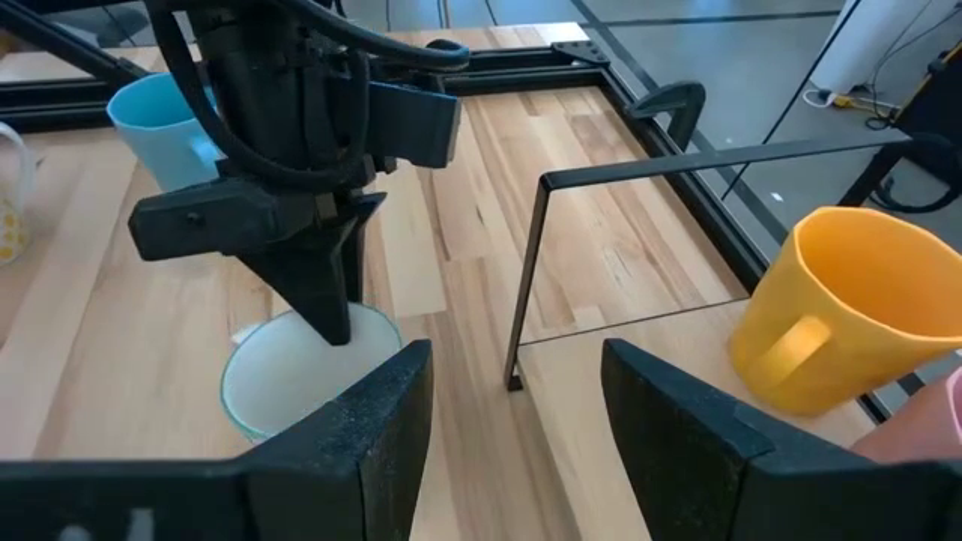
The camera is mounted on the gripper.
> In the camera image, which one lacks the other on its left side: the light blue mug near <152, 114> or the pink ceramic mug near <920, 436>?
the light blue mug
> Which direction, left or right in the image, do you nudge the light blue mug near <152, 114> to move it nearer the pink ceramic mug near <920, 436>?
right
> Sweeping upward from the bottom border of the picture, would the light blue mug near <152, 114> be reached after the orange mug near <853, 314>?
yes
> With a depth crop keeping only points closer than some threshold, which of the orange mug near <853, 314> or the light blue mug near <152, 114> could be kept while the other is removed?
the orange mug
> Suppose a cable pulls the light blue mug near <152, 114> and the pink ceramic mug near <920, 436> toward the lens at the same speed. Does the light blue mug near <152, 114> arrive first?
no
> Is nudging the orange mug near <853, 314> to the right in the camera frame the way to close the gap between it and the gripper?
no
